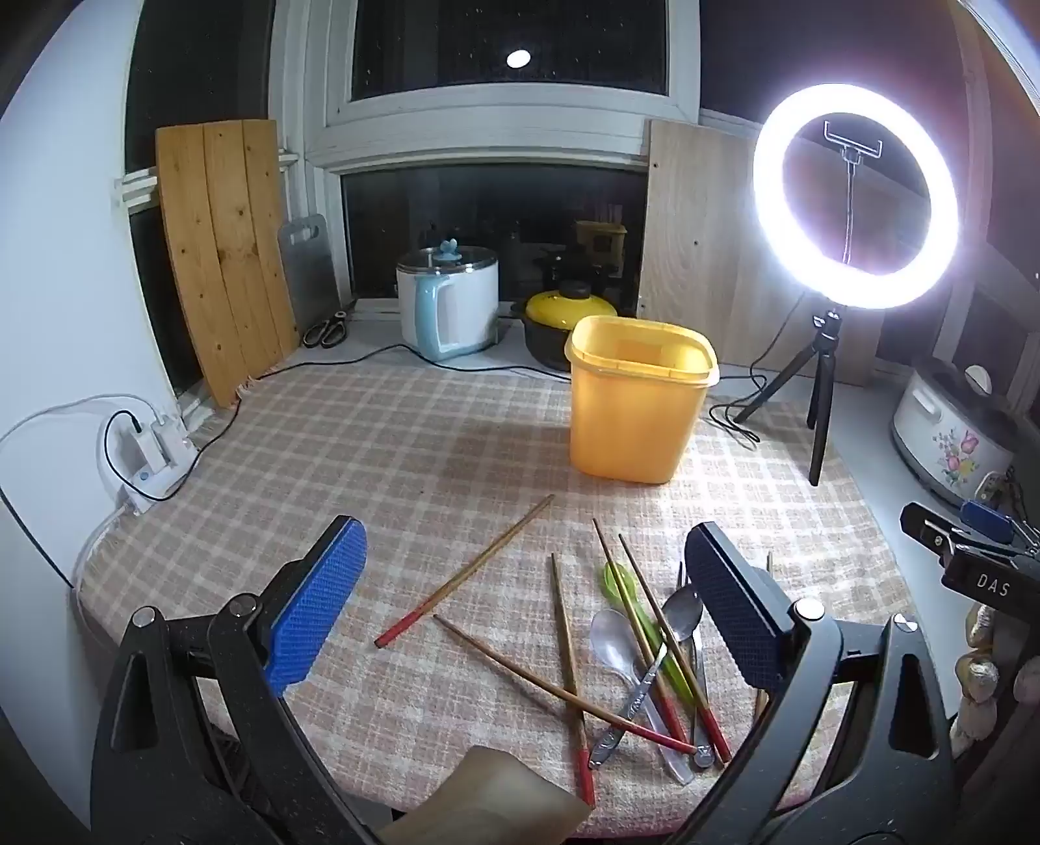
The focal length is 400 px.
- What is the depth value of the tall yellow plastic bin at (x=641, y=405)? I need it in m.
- about 0.344 m
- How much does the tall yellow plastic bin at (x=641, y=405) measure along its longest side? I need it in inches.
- about 6.8 in
